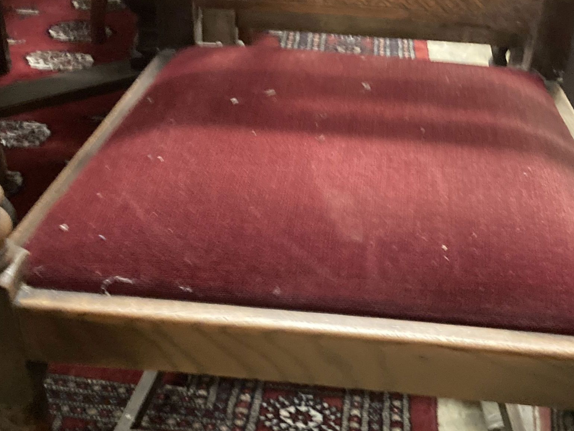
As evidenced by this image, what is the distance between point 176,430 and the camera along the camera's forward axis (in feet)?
3.77

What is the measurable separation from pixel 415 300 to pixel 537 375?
0.12m

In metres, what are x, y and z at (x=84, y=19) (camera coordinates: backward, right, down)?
(-2.56, -0.62, -0.60)

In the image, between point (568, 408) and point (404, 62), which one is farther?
point (404, 62)

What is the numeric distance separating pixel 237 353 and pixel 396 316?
132 mm

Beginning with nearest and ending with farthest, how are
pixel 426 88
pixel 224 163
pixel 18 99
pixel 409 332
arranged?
1. pixel 409 332
2. pixel 224 163
3. pixel 426 88
4. pixel 18 99

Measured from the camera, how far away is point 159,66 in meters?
0.96

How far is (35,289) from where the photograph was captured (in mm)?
654

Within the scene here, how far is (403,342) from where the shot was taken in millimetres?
611

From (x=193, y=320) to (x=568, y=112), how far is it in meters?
0.52

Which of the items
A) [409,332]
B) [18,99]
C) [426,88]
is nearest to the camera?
[409,332]

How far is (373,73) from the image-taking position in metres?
0.92

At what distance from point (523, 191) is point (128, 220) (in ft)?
1.13

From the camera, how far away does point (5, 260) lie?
25.3 inches

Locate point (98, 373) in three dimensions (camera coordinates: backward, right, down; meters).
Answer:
(-1.27, -0.30, 0.25)

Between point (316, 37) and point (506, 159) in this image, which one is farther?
point (316, 37)

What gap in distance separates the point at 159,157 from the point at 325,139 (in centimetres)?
16

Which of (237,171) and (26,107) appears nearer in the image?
(237,171)

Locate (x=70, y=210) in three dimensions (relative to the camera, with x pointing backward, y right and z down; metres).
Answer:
(-0.68, -0.18, 0.00)

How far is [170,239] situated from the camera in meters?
0.65

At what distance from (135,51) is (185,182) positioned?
1.36m

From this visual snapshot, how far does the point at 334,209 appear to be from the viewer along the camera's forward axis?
26.4 inches

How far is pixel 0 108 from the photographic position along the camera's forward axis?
1765 millimetres
